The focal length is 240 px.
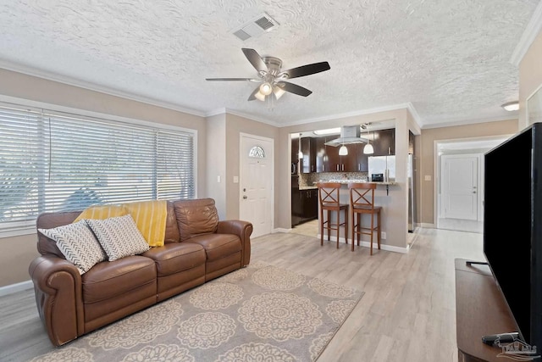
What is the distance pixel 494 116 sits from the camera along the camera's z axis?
4879 millimetres

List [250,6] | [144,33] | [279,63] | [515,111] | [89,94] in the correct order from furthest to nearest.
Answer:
[515,111] > [89,94] > [279,63] > [144,33] > [250,6]

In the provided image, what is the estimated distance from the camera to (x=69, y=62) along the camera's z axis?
2.62m

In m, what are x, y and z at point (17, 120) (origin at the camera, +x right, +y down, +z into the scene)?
(-2.87, -0.68, 2.71)

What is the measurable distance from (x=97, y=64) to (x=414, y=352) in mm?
4016

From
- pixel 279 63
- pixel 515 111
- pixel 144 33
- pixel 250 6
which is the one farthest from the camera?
pixel 515 111

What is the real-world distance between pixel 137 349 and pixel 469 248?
519 centimetres

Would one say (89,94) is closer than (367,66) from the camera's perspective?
No

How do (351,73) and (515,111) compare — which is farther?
(515,111)

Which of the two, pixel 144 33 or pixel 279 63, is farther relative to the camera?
pixel 279 63

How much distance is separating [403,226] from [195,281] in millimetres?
3373

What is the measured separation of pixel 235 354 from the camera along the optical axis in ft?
5.61

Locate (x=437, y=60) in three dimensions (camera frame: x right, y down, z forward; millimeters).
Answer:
(1772, -1281, 2551)

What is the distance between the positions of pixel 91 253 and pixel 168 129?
8.36ft

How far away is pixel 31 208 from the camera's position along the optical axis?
111 inches

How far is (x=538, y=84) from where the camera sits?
197 centimetres

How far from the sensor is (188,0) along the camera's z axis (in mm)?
1706

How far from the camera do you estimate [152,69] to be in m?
2.81

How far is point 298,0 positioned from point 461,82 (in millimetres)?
2734

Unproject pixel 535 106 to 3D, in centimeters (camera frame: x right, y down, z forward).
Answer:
(219, -62, 198)

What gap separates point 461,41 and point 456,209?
6.75 metres

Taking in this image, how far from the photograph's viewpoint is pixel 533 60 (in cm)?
205

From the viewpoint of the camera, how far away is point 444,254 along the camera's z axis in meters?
3.95
